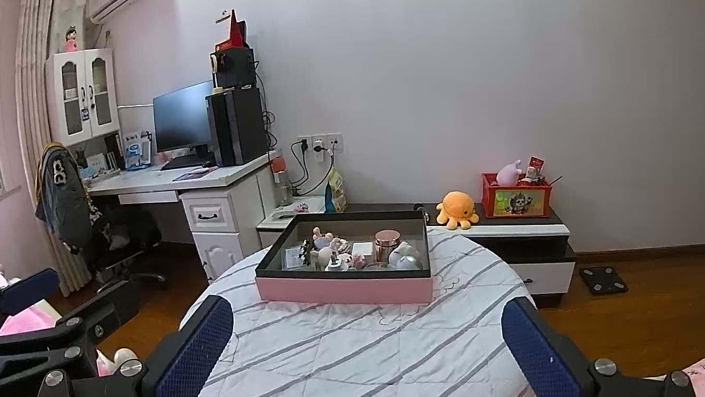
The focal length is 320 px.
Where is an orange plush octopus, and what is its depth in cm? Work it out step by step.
Pixel: (456, 210)
Opposite edges: (437, 211), (475, 211)
Apparent size = 475 - 437 = 38 px
Actual size: about 17.5 cm
Depth = focal length * actual size / apparent size = 320 * 17.5 / 38 = 147.4 cm
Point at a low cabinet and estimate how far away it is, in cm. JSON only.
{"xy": [518, 237], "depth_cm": 128.8}
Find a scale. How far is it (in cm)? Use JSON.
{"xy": [602, 280], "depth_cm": 141.9}
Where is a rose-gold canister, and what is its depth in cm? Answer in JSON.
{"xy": [385, 244], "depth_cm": 56.4}
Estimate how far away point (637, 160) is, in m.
1.36
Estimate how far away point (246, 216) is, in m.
1.45
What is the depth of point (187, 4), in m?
1.54
